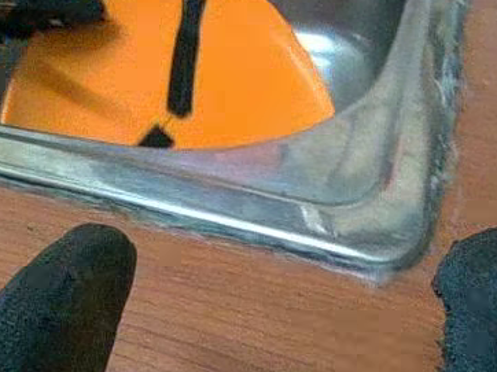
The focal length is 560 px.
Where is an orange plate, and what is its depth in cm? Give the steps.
Position in the image: (92, 83)
Opposite edges: (35, 39), (306, 54)
Size in pixels = sqrt((306 - 35)**2 + (54 - 39)**2) = 271 px
Physical size ~ 17.9 cm
Distance from the camera = focal length * physical size / size in pixels = 560 * 17.9 / 271 = 37.0 cm
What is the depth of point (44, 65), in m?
0.351
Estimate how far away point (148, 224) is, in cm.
18.2
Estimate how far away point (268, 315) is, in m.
0.158
